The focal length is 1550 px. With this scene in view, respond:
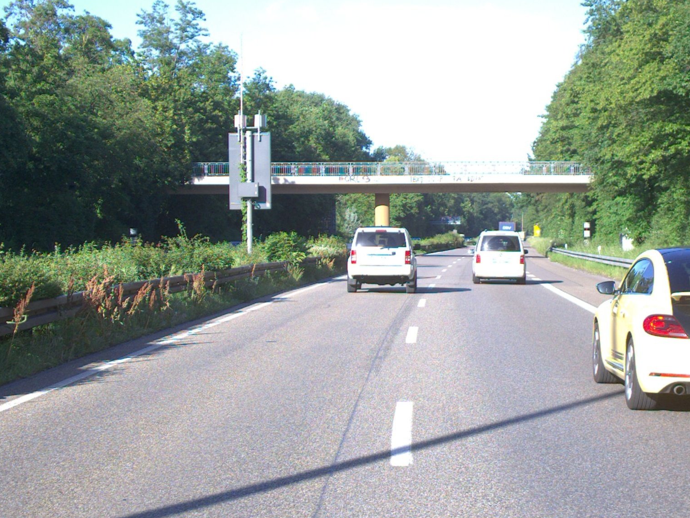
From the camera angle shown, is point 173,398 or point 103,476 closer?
point 103,476

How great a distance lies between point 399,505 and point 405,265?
31436mm

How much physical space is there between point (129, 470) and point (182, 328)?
1425 centimetres

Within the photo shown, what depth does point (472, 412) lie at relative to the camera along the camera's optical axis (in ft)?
44.3

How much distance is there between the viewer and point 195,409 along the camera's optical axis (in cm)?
1347

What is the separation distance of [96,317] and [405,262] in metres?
21.3

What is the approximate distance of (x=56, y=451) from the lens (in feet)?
35.5

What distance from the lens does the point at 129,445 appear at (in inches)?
444

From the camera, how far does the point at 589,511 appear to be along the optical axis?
28.7 feet

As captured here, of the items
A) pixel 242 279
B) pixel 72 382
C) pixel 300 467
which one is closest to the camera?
pixel 300 467

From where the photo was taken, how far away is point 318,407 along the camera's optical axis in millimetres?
13703

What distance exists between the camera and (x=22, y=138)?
64.4 m

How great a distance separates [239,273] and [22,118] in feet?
98.6

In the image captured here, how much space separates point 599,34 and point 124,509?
59.0 meters

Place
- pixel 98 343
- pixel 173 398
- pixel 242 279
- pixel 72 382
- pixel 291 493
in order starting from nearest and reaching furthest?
pixel 291 493
pixel 173 398
pixel 72 382
pixel 98 343
pixel 242 279

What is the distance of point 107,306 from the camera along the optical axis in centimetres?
1966

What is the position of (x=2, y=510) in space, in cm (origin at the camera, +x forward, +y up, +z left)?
(860, -138, 189)

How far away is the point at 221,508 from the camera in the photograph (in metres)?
8.68

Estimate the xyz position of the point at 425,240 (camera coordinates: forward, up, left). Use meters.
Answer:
(41.34, 0.48, -2.15)

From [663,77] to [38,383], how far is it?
43.2 meters

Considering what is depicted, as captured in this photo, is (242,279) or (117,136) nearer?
(242,279)

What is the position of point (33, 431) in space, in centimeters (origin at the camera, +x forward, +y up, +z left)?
(1188, -130, 237)

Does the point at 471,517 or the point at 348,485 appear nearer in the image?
the point at 471,517
